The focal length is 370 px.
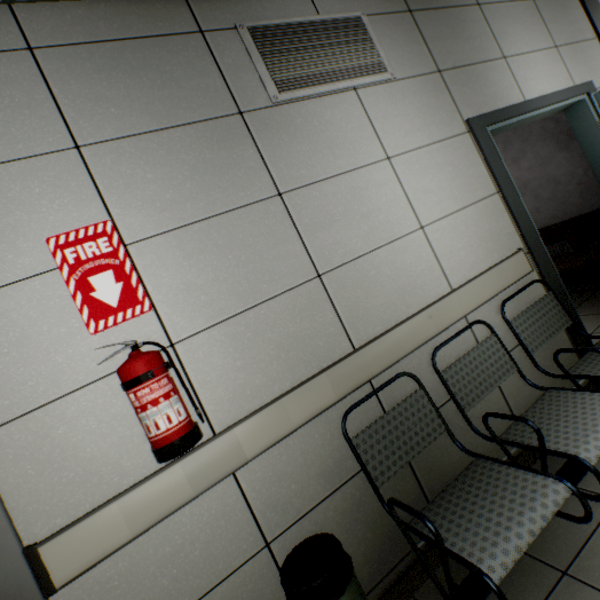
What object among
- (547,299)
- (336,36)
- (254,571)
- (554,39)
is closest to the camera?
(254,571)

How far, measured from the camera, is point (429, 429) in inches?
76.3

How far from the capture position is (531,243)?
2.63 meters

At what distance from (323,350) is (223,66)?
162 centimetres

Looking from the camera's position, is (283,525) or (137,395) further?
(283,525)

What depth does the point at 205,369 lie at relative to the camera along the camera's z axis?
1.67 metres

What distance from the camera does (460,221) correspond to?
2431 millimetres

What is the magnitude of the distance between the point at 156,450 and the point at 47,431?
1.40 ft

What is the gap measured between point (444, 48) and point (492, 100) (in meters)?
0.54

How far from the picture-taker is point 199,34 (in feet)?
6.31

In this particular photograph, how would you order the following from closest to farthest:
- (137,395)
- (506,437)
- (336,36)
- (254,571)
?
(137,395) < (254,571) < (506,437) < (336,36)

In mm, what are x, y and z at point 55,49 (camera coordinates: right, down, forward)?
(-1114, -1143, 1640)

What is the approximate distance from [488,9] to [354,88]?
5.84ft

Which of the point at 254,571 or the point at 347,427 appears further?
the point at 347,427

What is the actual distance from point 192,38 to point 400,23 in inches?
60.5

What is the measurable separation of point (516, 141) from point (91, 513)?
562cm

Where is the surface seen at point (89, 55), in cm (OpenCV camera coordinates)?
(-99, -115, 169)

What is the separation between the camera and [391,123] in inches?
92.0

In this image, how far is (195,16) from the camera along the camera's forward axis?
1.93 meters

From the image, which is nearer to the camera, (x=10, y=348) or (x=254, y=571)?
(x=10, y=348)

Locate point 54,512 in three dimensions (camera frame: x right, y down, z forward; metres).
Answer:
(-0.91, 0.78, 1.40)

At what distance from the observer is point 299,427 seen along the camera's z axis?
174 cm

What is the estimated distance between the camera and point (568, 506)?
75.1 inches
